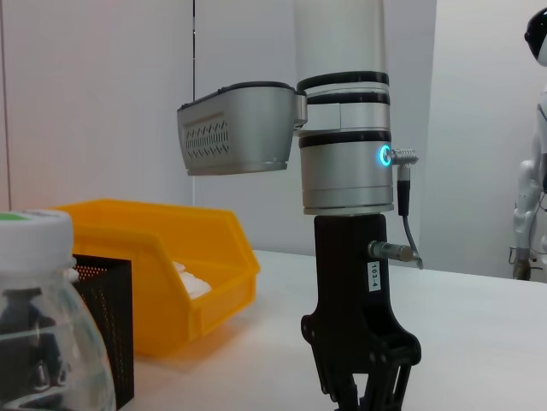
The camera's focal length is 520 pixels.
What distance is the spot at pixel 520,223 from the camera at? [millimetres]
Approximately 2123 millimetres.

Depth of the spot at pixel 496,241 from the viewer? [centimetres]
Approximately 234.8 centimetres.

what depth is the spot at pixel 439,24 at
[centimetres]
Approximately 232.3 centimetres.

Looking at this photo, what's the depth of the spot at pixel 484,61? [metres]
Approximately 2.279 metres.

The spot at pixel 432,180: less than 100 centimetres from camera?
No.

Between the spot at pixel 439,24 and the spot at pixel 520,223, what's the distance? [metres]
Approximately 0.935 metres.

